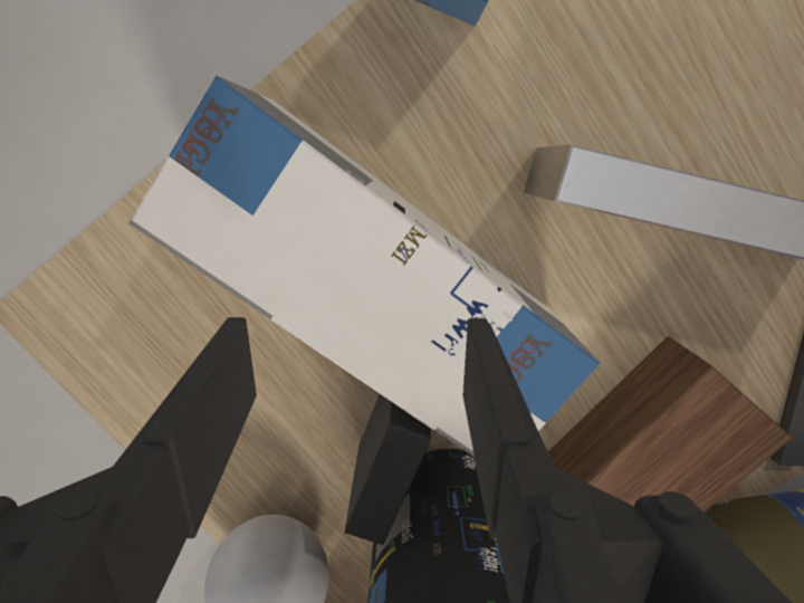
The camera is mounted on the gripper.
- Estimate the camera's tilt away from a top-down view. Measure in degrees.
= 16
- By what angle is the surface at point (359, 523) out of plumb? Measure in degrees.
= 90
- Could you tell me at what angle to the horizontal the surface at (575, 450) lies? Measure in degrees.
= 90
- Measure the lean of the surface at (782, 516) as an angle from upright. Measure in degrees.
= 9
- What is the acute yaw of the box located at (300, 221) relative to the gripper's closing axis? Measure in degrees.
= 36
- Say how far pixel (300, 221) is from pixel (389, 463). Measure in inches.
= 4
